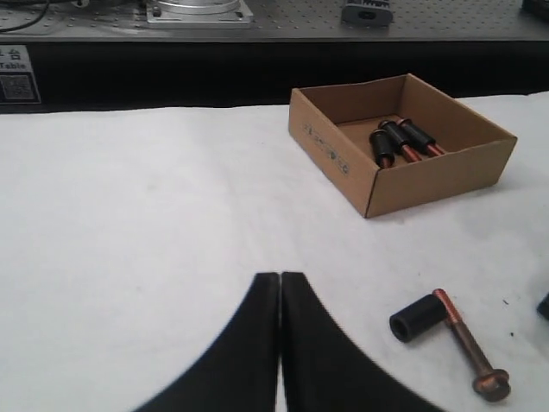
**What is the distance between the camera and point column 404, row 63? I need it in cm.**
That's 55.2 cm.

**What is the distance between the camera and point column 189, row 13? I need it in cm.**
That's 50.5 cm.

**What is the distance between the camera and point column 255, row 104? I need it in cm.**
That's 52.6 cm.

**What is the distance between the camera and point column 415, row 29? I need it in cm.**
That's 56.4 cm.

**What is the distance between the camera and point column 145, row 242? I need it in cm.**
That's 30.5 cm.

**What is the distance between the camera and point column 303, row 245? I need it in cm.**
That's 31.5 cm.

